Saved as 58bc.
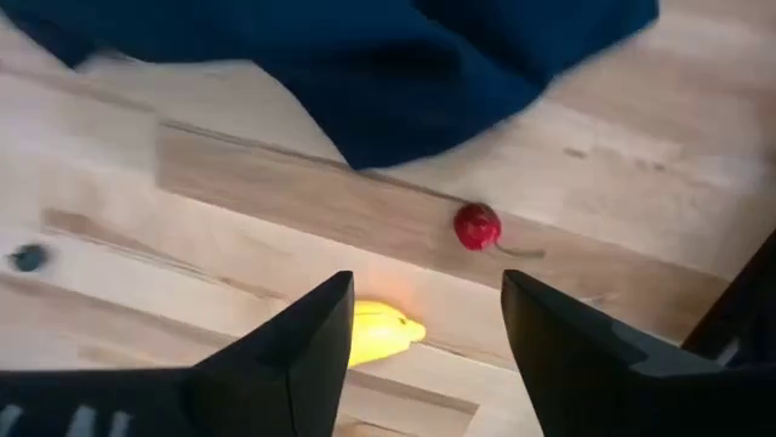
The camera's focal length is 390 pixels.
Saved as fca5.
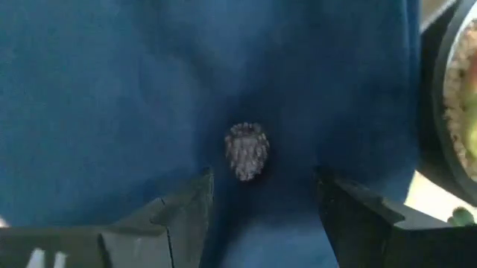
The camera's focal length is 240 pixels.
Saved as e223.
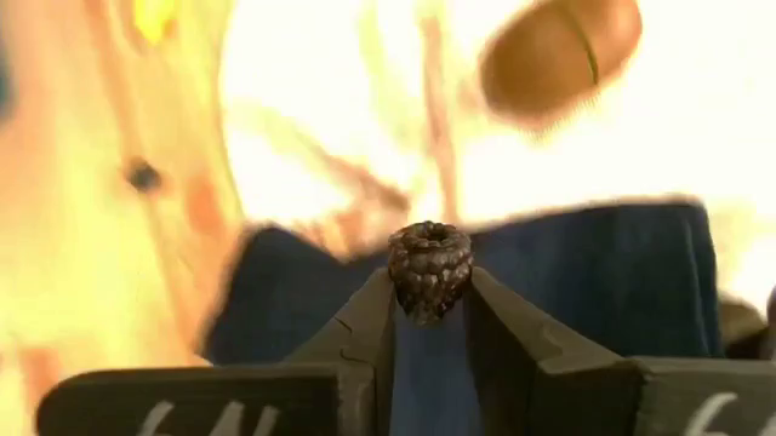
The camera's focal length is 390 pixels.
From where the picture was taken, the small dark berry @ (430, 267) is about 9.7 cm away.
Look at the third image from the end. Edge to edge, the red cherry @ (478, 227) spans 2.3 cm.
